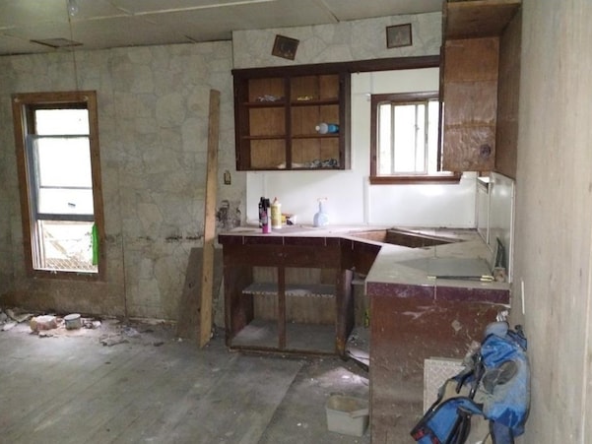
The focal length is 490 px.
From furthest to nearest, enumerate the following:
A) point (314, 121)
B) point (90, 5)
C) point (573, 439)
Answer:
point (314, 121) → point (90, 5) → point (573, 439)

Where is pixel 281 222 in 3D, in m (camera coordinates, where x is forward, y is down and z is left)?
(3.89, 0.00, 0.12)

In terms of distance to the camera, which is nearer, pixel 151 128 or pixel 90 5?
pixel 90 5

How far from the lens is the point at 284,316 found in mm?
3707

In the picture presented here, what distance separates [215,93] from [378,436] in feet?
9.40

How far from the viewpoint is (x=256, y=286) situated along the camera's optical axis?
3981 mm

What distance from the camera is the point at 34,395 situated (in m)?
3.22

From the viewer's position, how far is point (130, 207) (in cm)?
455

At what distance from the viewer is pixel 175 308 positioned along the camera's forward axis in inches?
179

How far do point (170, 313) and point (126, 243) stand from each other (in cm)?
78

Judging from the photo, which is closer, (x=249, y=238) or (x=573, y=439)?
(x=573, y=439)

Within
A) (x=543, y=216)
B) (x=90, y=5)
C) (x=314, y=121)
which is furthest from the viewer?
(x=314, y=121)

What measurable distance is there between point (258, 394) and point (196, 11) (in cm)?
263

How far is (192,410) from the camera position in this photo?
2992mm

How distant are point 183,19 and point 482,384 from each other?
317cm

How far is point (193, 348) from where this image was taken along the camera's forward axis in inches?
157

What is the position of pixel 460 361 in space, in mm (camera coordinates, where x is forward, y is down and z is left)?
(2160, 619, -728)

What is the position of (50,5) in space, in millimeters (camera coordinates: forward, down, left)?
(3257, -1441, 1631)

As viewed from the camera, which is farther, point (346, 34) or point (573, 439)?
point (346, 34)

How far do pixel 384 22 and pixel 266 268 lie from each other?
2175mm

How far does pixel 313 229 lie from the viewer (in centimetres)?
378

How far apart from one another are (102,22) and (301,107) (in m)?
1.62

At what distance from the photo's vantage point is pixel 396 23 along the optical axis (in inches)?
141
